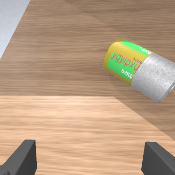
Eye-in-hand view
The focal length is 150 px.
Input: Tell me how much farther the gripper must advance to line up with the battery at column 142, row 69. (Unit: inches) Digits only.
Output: 1.4
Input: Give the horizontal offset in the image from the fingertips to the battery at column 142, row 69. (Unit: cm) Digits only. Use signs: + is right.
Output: 4.4
